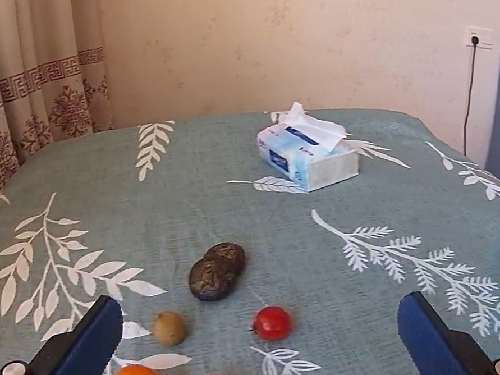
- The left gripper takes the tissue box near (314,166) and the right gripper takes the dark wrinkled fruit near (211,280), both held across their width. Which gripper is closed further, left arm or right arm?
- Right arm.
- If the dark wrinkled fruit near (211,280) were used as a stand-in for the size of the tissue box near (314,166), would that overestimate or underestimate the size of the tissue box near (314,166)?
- Underestimate.
